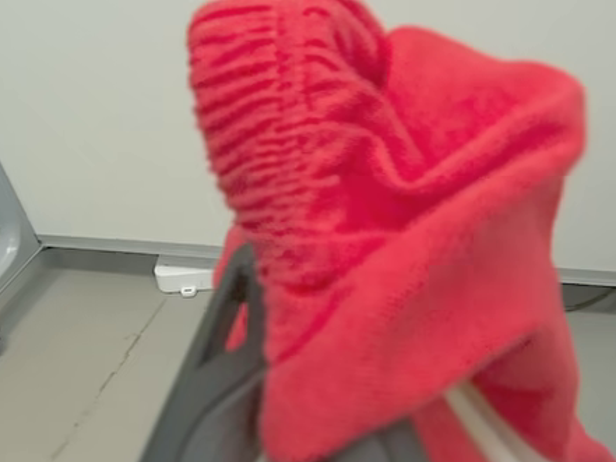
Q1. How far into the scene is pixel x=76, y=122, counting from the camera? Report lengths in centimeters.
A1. About 80.0 centimeters.

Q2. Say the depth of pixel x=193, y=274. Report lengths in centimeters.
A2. About 90.8 centimeters.

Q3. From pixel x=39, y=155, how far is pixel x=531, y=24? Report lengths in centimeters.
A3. About 59.8 centimeters.

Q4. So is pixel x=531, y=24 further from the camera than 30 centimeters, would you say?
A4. Yes.

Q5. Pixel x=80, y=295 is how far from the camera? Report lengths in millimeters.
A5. About 945 millimeters.

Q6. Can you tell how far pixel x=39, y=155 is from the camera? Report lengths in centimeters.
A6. About 85.0 centimeters.

